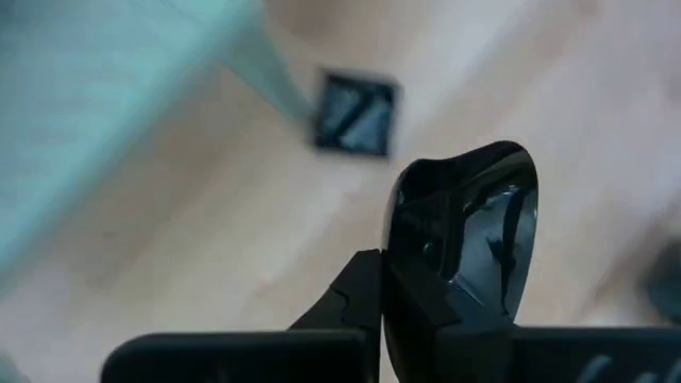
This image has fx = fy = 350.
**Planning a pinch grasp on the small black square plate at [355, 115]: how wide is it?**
57 millimeters

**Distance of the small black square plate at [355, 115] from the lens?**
260 millimeters

